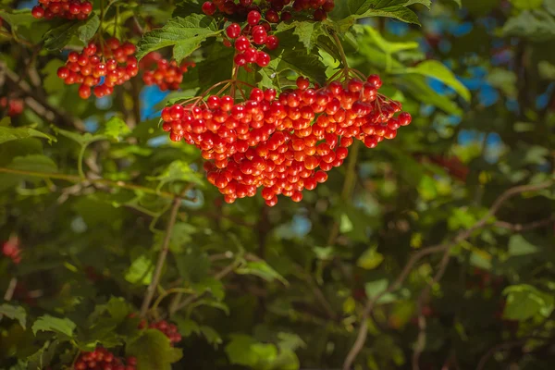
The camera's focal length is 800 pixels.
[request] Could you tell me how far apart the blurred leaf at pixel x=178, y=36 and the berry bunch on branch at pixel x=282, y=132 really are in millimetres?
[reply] 83 mm.
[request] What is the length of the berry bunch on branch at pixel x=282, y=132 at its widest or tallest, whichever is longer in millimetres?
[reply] 139 mm.
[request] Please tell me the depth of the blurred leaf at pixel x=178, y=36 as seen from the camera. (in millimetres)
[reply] 456 mm.
